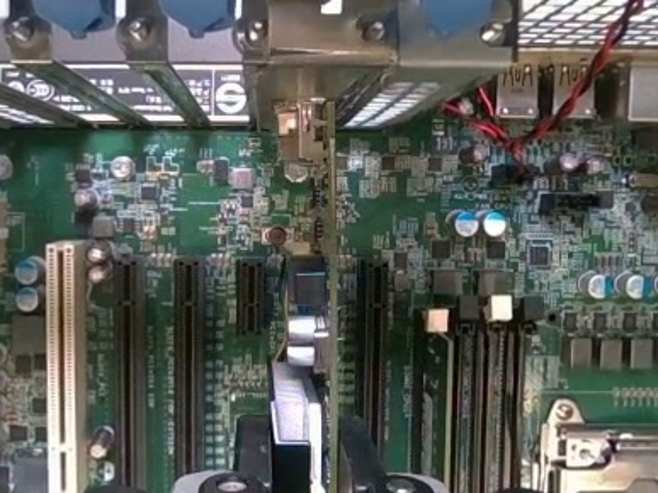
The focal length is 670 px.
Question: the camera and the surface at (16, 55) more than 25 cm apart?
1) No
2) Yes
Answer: 1)

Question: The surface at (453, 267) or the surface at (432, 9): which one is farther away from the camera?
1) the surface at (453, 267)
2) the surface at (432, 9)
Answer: 1)

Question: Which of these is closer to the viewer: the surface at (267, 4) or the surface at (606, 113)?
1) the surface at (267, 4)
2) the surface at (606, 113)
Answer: 1)

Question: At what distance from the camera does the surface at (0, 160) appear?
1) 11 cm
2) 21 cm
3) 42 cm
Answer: 2)

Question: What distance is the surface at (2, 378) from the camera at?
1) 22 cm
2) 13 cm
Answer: 1)

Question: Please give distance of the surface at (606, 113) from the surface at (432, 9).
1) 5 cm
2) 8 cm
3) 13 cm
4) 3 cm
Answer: 3)

